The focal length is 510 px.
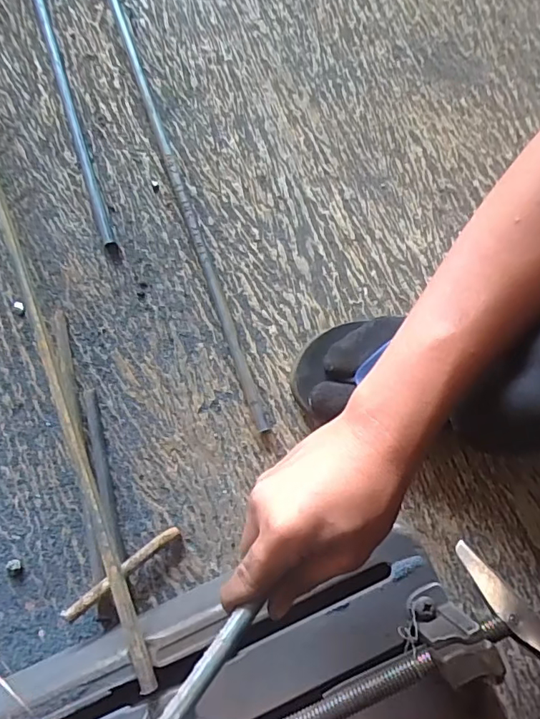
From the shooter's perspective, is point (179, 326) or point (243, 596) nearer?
point (243, 596)

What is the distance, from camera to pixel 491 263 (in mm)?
272

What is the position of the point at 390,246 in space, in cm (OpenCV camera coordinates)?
(12.6, -11.9, 53.9)

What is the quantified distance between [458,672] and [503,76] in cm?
59.8

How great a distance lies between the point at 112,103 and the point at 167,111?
6.0 centimetres

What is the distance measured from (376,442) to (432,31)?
537 mm

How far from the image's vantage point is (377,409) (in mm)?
290

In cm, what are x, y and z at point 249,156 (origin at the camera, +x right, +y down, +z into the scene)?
(-2.1, -21.9, 55.6)

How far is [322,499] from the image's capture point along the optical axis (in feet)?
0.887

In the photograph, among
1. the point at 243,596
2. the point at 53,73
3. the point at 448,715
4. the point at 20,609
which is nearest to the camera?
the point at 243,596

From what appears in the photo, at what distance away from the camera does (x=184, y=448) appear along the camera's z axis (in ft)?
1.617

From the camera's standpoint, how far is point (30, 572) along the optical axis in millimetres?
469

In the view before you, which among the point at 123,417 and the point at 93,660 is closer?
the point at 93,660

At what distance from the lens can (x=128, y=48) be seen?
0.574m

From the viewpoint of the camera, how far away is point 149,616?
17.66 inches

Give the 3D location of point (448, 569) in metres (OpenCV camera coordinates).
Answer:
(0.165, 0.195, 0.474)

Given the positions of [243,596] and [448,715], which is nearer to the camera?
[243,596]

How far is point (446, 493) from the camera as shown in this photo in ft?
1.590

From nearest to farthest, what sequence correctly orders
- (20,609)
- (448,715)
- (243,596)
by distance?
(243,596) < (448,715) < (20,609)

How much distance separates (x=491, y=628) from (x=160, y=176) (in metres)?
0.508

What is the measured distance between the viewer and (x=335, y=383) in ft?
1.559

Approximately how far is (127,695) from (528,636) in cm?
29.7

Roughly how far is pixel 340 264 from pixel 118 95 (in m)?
0.306
